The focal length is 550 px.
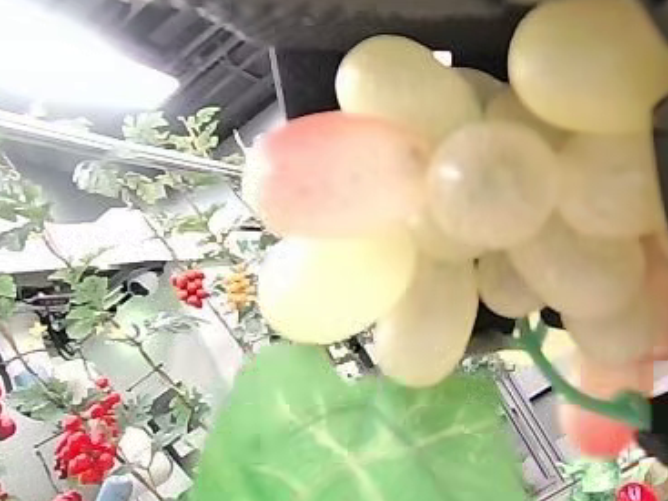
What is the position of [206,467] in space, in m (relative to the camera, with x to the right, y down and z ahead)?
(-0.024, 0.041, 0.114)

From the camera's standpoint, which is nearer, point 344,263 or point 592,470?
point 344,263

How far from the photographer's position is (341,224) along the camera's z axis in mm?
84

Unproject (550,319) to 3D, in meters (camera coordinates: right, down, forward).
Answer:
(0.042, 0.013, 0.103)

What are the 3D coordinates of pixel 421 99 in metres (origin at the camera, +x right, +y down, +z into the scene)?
(0.013, -0.024, 0.084)

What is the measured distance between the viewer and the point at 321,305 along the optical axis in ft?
0.310

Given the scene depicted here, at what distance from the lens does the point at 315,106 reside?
0.386ft

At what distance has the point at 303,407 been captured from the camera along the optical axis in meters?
0.108

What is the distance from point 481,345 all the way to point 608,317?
0.027m

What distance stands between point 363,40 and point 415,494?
0.079 metres

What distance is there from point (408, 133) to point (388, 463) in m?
0.058

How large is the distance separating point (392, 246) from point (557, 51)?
0.129ft

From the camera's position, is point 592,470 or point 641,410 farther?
point 592,470

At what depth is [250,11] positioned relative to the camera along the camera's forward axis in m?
0.064

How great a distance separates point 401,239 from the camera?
0.090 metres

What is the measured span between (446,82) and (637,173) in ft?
0.105

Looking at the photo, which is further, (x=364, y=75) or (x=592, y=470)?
(x=592, y=470)

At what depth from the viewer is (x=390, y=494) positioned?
10.0cm

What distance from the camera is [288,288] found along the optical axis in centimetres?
9.5

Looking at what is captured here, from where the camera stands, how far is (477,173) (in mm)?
78
